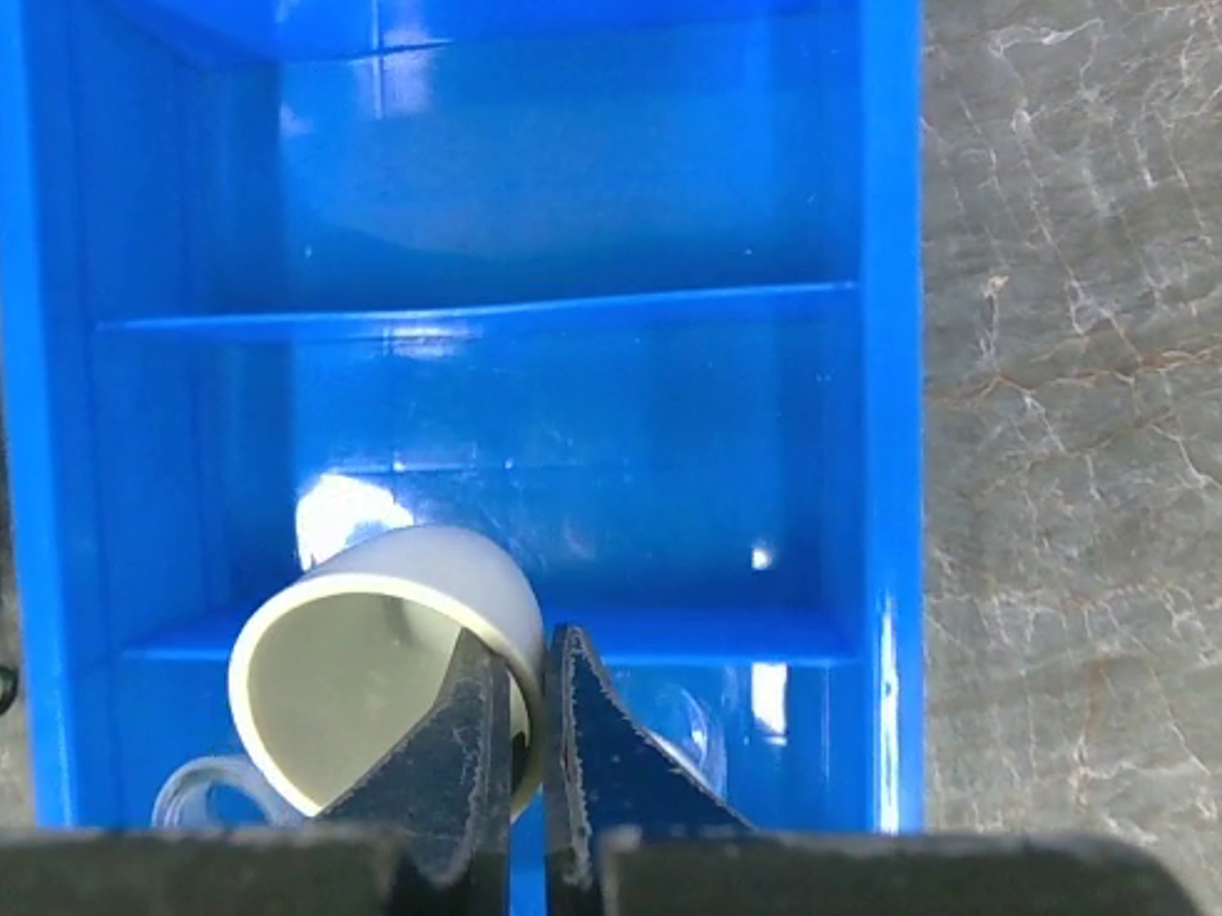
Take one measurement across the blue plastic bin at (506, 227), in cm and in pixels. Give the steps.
Actual span ≈ 19.8 cm
Edge pixels: (3, 370), (919, 370)
Apparent span = 919 - 3 = 916 px
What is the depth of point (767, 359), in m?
0.268
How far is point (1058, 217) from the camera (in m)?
0.258
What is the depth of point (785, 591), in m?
0.272
